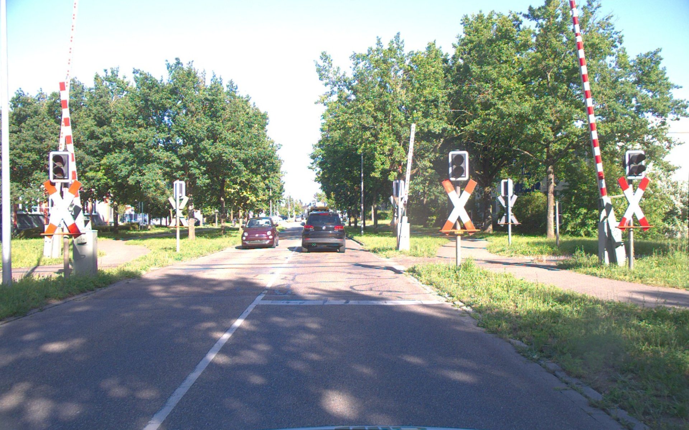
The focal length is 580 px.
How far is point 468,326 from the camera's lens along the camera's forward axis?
25.9ft

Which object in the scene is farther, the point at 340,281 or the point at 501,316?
the point at 340,281

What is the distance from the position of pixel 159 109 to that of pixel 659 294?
94.4 feet

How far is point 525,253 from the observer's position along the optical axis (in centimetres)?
2117

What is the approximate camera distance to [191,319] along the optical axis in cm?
844

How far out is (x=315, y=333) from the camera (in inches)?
288

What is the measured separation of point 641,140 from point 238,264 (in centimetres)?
2090

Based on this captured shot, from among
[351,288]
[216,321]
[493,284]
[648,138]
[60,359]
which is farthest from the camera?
[648,138]

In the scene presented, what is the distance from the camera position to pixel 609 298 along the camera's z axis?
955cm

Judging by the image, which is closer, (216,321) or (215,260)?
(216,321)

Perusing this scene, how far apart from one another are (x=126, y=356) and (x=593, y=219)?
31719mm

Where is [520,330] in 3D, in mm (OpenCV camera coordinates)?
(2163, 1436, 7336)

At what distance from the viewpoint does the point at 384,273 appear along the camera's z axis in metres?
15.2

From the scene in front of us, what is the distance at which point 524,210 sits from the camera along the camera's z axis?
44528mm

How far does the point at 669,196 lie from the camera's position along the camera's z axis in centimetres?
3333

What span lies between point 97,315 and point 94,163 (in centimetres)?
2834

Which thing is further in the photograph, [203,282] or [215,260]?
[215,260]

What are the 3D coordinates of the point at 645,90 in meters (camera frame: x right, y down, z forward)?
(14.62, -5.71, 28.72)

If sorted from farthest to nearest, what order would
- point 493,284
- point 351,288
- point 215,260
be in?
point 215,260 → point 351,288 → point 493,284

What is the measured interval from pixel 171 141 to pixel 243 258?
17.9 metres

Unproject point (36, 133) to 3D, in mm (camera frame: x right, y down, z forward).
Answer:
(-18132, -4329, 33493)

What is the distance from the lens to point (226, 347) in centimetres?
669

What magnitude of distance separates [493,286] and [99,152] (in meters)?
30.3
